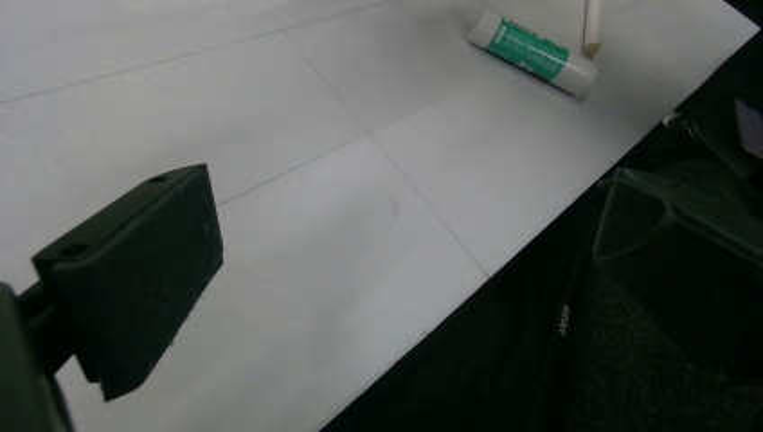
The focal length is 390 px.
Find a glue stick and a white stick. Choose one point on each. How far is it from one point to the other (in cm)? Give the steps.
Glue stick: pixel (499, 36), depth: about 28.2 cm
White stick: pixel (592, 42), depth: about 33.3 cm
Gap across the image: about 9.8 cm
Depth gap = 33.3 - 28.2 = 5.1 cm
Total distance = sqrt(gap across the image^2 + depth gap^2) = sqrt(9.8^2 + 5.1^2) = 11.0 cm
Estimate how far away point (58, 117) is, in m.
0.179
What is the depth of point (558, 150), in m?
0.272
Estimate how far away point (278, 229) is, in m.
0.185
